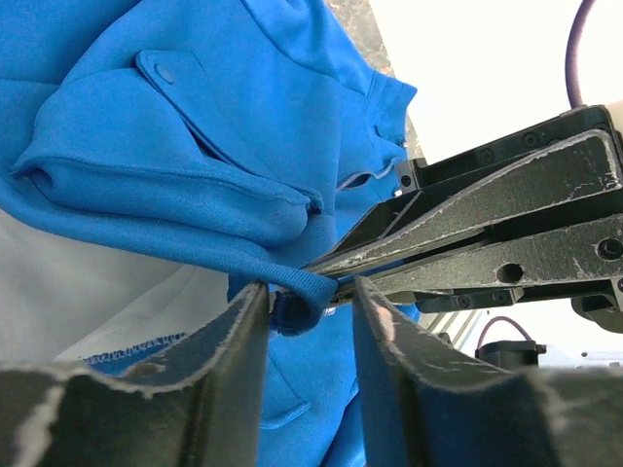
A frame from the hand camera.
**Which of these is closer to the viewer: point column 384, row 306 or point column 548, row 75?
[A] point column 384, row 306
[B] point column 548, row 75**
A

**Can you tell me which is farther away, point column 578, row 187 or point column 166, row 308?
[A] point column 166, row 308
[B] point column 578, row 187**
A

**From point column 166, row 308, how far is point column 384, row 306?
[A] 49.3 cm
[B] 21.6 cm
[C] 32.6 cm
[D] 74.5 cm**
B

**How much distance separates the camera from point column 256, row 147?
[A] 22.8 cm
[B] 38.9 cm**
B

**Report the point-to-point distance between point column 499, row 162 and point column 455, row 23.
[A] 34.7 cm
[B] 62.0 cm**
B

